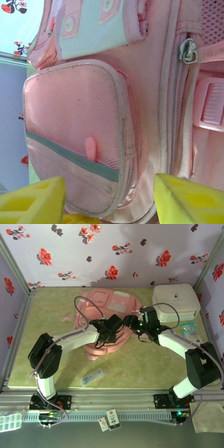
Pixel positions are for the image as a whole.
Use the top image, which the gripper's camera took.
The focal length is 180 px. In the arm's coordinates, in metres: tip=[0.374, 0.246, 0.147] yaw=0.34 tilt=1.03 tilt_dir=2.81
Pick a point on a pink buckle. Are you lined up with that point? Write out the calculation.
Pink buckle: pixel (223, 105)
Where the gripper would land if lowered vertically: (182, 167)
Error right in the image ≈ 0.033 m
Error up in the image ≈ 0.041 m
Image right, in the arm's axes = (cos(yaw), sin(yaw)) = (cos(0.34), sin(0.34)) = (0.943, 0.333)
Image up, in the arm's axes = (-sin(yaw), cos(yaw)) = (-0.333, 0.943)
Move = error right · image right + error up · image up = 0.033 · (0.943, 0.333) + 0.041 · (-0.333, 0.943) = (0.017, 0.050) m
Target = tip + move = (0.374, 0.246) + (0.017, 0.050) = (0.391, 0.296) m
Distance to move = √(0.017² + 0.050²) = 0.053 m
Lined up (within 0.02 m)? 0.053 ≥ 0.02, so no
